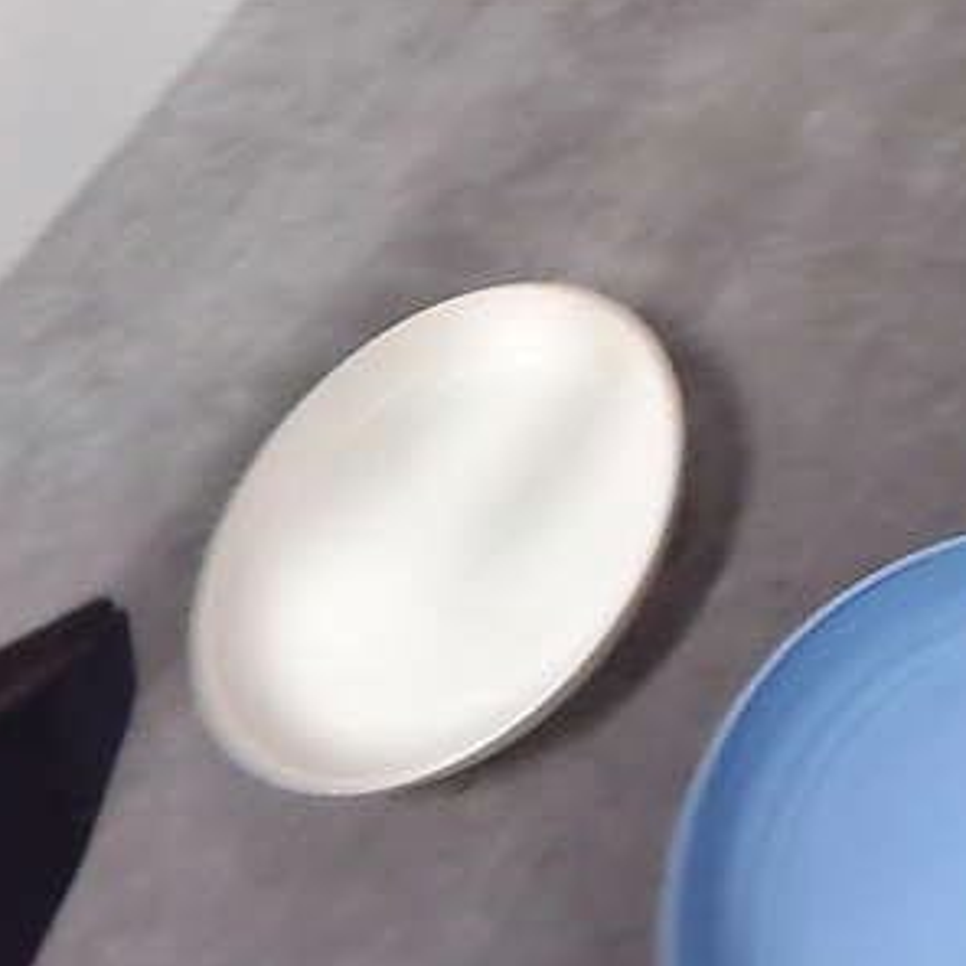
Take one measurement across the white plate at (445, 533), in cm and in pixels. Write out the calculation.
True span ≈ 20.0 cm
Edges: (230, 755), (652, 333)
Span in the image = √((652 − 230)² + (755 − 333)²) = 597 px
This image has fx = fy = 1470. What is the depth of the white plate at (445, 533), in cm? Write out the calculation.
Depth = focal length × true span / span in the image = 1470 × 20.0 / 597 = 49.2 cm
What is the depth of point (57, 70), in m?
1.339
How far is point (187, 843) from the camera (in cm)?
51.1
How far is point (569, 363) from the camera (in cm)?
55.1
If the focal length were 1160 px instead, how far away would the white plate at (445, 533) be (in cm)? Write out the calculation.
Depth = focal length × true span / span in the image = 1160 × 20.0 / 597 = 38.9 cm
